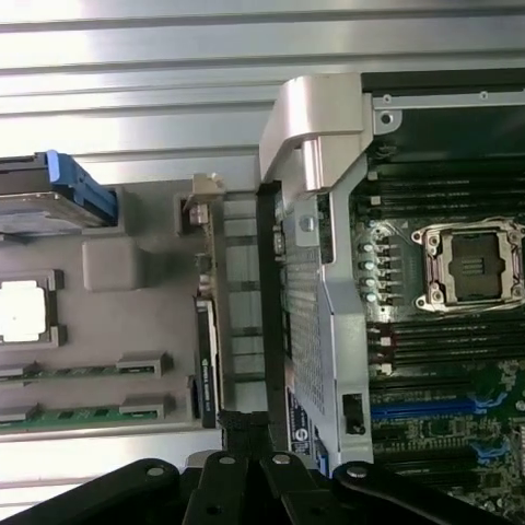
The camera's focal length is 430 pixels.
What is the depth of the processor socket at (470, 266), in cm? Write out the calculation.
Actual size ~ 8.3 cm
Edges: (426, 270), (522, 262)
Apparent size = sqrt((522 - 426)**2 + (270 - 262)**2) = 96 px
Distance = focal length * actual size / apparent size = 430 * 8.3 / 96 = 37.2 cm
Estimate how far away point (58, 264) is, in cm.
36.7
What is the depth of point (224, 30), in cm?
38.5
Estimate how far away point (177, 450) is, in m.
0.37
